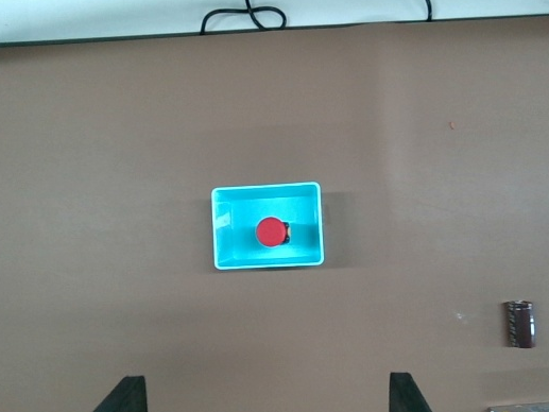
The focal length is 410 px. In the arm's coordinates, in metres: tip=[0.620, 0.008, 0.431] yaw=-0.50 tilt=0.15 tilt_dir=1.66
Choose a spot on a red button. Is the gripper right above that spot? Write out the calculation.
Red button: pixel (270, 232)
Spot straight below the gripper: (315, 281)
Offset right in the image ≈ -0.054 m
Offset up in the image ≈ 0.071 m
Image right, in the arm's axes = (cos(yaw), sin(yaw)) = (cos(-0.50), sin(-0.50)) = (0.878, -0.479)
Image up, in the arm's axes = (-sin(yaw), cos(yaw)) = (0.479, 0.878)
Move = offset right × image right + offset up × image up = -0.054 × (0.878, -0.479) + 0.071 × (0.479, 0.878) = (-0.013, 0.088) m
Target = tip + move = (0.620, 0.008) + (-0.013, 0.088) = (0.607, 0.096) m
Length of the move = √((-0.013)² + 0.088²) = 0.089 m
Lined up (within 0.02 m)? 0.089 ≥ 0.02, so no
